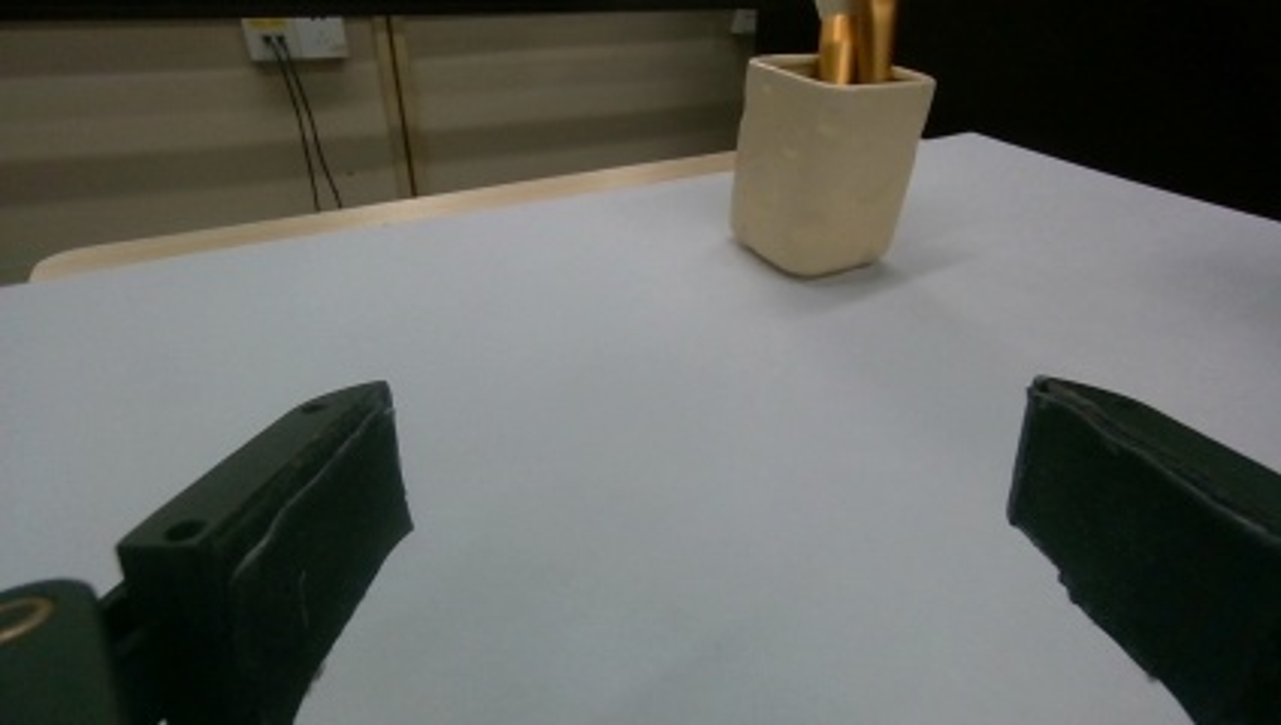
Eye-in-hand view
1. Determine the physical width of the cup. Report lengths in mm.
roughly 96 mm
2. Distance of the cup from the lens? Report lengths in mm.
roughly 335 mm
